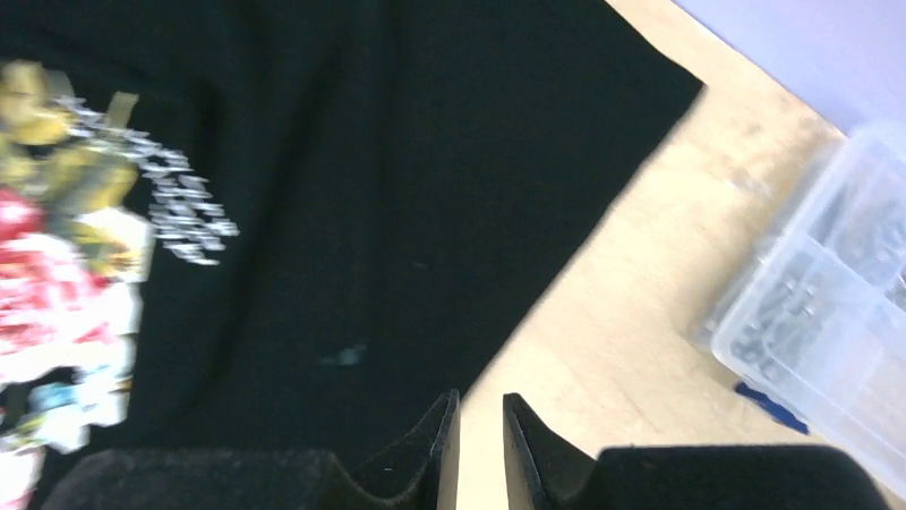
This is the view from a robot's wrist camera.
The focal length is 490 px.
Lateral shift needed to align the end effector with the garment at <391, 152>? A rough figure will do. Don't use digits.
Four centimetres left
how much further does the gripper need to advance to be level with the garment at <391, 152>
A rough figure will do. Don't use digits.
Thirteen centimetres
